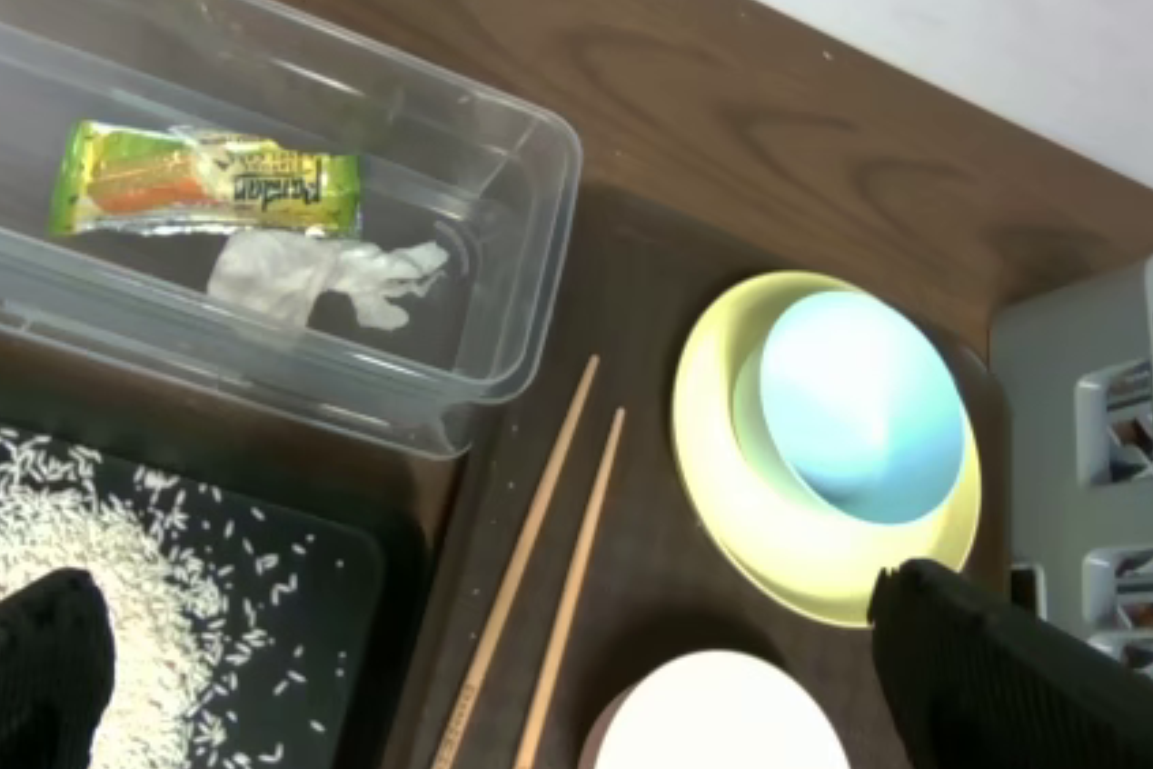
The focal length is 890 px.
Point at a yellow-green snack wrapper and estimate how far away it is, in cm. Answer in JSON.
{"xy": [186, 178], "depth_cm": 40.8}
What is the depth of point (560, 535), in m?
0.414
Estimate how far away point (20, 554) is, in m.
0.348
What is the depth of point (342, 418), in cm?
40.2
